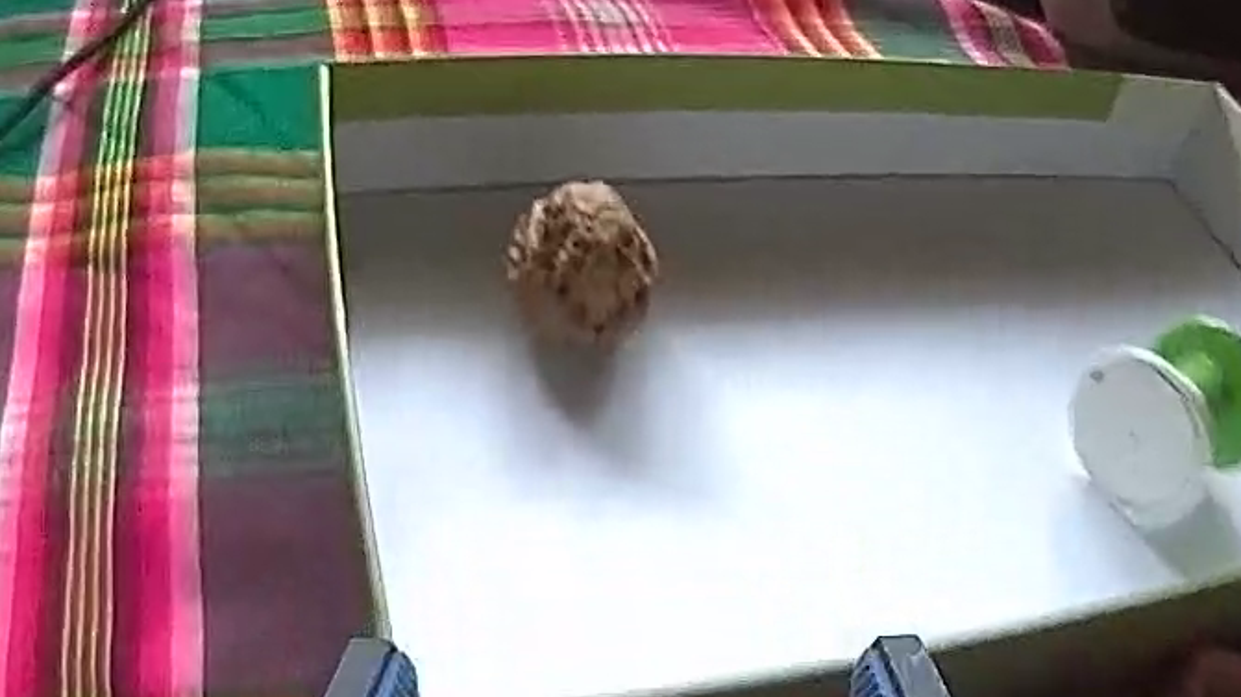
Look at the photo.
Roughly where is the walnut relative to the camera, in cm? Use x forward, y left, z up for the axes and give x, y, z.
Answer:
(20.5, 1.0, 2.0)
